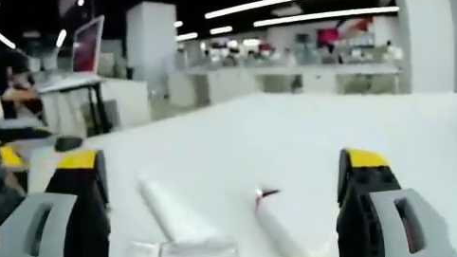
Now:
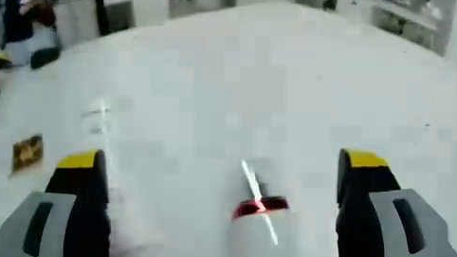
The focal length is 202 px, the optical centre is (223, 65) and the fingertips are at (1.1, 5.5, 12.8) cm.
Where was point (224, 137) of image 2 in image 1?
[227, 191]
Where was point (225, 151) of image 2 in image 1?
[230, 200]
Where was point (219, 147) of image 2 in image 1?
[225, 198]
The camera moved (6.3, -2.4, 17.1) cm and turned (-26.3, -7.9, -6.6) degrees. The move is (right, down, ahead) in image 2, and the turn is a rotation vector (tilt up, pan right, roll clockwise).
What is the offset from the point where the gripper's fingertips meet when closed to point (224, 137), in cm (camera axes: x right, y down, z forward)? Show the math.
Match in image 1: (227, 191)
Lens distortion: too large to triangulate
Depth by eye: about 21.6 cm
Right of the camera: about 0.1 cm
Down from the camera: about 7.9 cm
From the fingertips = (right, down, depth) - fingertips = (0.1, 7.9, 21.6) - (1.1, 5.5, 12.8) = (-1.0, 2.4, 8.8) cm
Is that point where the fingertips would close? no
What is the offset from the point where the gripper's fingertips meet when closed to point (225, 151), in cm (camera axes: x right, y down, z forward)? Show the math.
Match in image 1: (230, 200)
Lens distortion: too large to triangulate
Depth by eye: about 19.8 cm
Right of the camera: about 0.2 cm
Down from the camera: about 8.9 cm
From the fingertips = (right, down, depth) - fingertips = (0.2, 8.9, 19.8) - (1.1, 5.5, 12.8) = (-0.9, 3.4, 7.0) cm
Is that point where the fingertips would close? no
